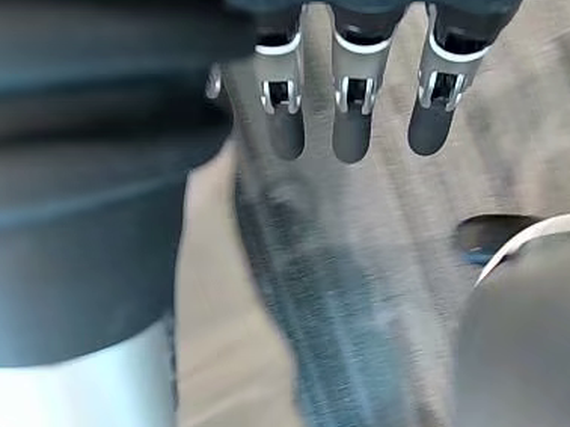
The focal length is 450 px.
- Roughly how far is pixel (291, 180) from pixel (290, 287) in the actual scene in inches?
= 6.0
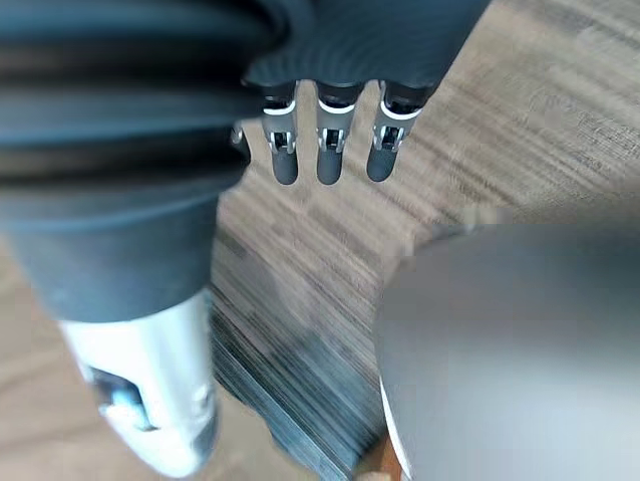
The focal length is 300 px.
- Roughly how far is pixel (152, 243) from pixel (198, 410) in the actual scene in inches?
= 2.5
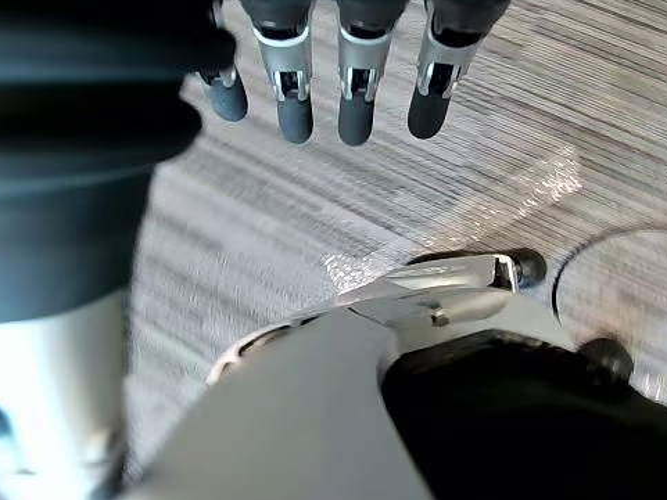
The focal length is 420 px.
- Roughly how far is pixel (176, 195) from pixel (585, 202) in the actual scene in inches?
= 23.4
